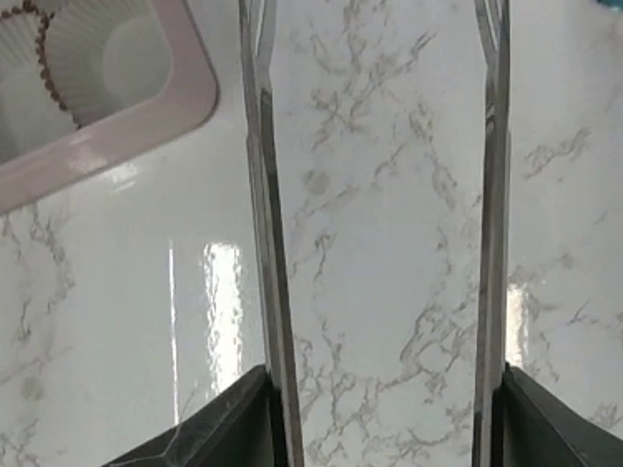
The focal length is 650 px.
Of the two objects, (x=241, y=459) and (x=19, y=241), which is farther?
(x=19, y=241)

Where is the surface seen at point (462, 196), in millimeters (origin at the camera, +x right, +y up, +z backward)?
(77, 19, -327)

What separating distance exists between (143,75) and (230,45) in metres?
0.05

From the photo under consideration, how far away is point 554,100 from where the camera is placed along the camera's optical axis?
31.9cm

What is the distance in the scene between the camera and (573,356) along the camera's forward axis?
0.32m

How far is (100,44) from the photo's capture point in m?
0.35

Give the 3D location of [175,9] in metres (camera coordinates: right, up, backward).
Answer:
(-0.064, 0.107, -0.332)

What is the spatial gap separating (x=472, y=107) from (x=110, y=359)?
0.23m

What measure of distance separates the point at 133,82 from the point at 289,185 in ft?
0.31

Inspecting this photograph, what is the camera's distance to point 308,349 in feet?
1.12

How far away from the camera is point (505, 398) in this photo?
12.8 centimetres

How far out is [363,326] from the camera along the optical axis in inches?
13.23

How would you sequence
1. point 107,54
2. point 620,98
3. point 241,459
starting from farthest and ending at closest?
point 107,54, point 620,98, point 241,459

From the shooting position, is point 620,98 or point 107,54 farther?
point 107,54

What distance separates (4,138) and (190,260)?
0.11m

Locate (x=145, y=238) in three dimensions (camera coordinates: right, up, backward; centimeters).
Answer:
(-8.7, -0.3, -35.8)

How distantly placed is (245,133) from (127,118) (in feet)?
0.21

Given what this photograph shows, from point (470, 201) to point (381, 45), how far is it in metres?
0.09

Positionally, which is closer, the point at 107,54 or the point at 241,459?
the point at 241,459

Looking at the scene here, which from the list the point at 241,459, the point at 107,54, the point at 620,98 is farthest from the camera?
the point at 107,54

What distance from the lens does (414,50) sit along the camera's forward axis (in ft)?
1.09

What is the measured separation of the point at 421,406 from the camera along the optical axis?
330 millimetres

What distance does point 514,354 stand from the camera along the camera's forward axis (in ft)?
1.05
